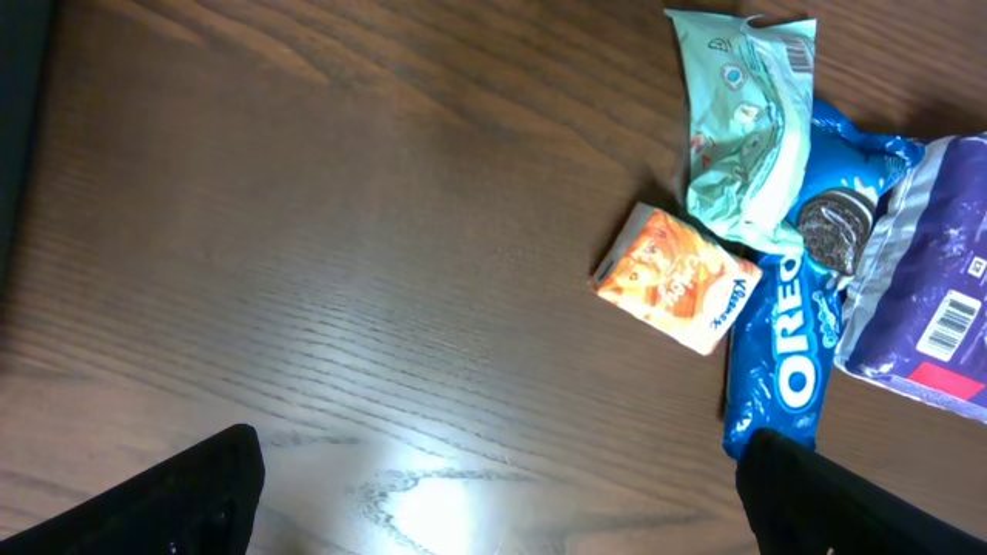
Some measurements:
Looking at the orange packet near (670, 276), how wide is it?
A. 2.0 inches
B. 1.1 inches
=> A
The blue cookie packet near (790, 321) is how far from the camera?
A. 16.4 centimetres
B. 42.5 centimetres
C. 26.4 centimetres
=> C
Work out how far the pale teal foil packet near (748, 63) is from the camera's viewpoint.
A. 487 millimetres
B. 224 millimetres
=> B
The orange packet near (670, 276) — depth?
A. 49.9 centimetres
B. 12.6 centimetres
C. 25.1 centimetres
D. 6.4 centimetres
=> C
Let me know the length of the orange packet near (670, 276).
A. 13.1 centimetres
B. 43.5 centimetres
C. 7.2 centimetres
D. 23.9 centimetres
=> C
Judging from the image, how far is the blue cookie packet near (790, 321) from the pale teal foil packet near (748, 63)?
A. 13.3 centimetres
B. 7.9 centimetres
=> A
